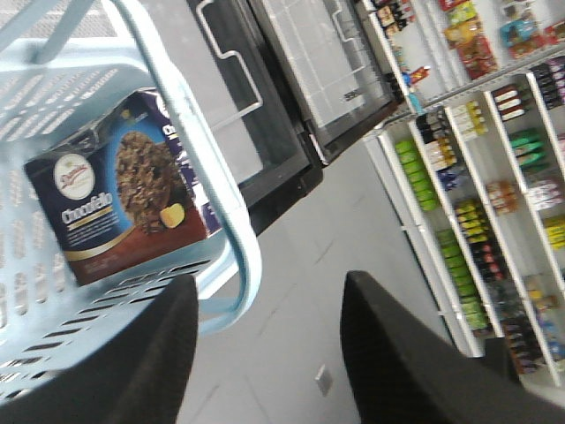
Along the gripper's pointing direction, how far is the fingertip plane from the cookies @ <124, 193>?
About 22.5 cm along the axis.
How much should the end effector move right or left, up or down, and forward or back to get to the light blue basket @ <39, 84>?
15.2 cm left, 3.1 cm up and 20.1 cm forward in the hand's frame.
side-to-side offset of the cookies @ <124, 193> from fingertips
That's 11.4 cm left.
